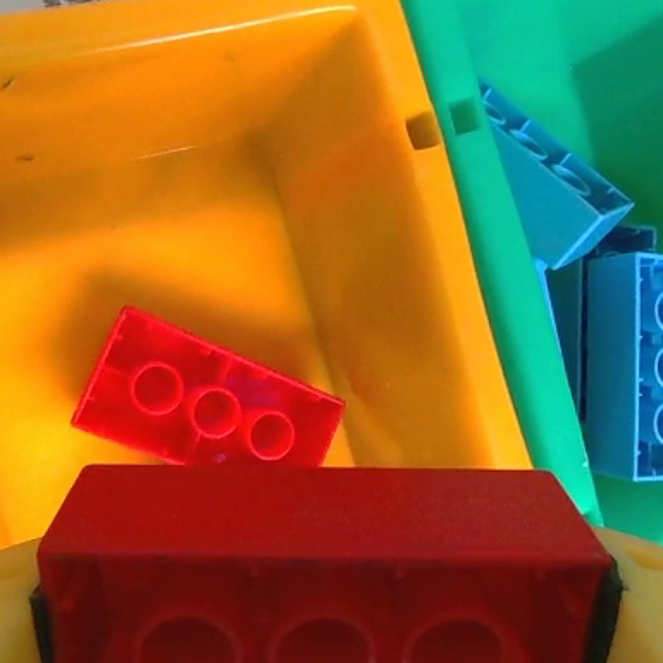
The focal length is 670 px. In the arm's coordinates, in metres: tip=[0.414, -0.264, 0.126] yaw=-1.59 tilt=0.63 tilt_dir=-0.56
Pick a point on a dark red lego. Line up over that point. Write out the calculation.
Dark red lego: pixel (321, 546)
Going straight down, the gripper lands at: (318, 568)
Offset right in the picture ≈ -0.007 m
Offset up in the picture ≈ 0.008 m
Picture right, in the arm's axes = (cos(yaw), sin(yaw)) = (cos(-1.59), sin(-1.59)) = (-0.019, -1.000)
Picture up, in the arm's axes = (-sin(yaw), cos(yaw)) = (1.000, -0.019)
Move = offset right × picture right + offset up × picture up = -0.007 × (-0.019, -1.000) + 0.008 × (1.000, -0.019) = (0.008, 0.007) m
Target = tip + move = (0.414, -0.264) + (0.008, 0.007) = (0.422, -0.257) m
Length of the move = √(0.008² + 0.007²) = 0.011 m
Already lined up (within 0.02 m)? 0.011 < 0.02, so yes
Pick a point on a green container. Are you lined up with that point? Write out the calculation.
Green container: pixel (507, 49)
Going straight down, the gripper lands at: (318, 568)
Offset right in the picture ≈ 0.081 m
Offset up in the picture ≈ 0.117 m
Picture right, in the arm's axes = (cos(yaw), sin(yaw)) = (cos(-1.59), sin(-1.59)) = (-0.019, -1.000)
Picture up, in the arm's axes = (-sin(yaw), cos(yaw)) = (1.000, -0.019)
Move = offset right × picture right + offset up × picture up = 0.081 × (-0.019, -1.000) + 0.117 × (1.000, -0.019) = (0.115, -0.083) m
Target = tip + move = (0.414, -0.264) + (0.115, -0.083) = (0.529, -0.347) m
Length of the move = √(0.115² + (-0.083)²) = 0.142 m
Lined up (within 0.02 m)? 0.142 ≥ 0.02, so no
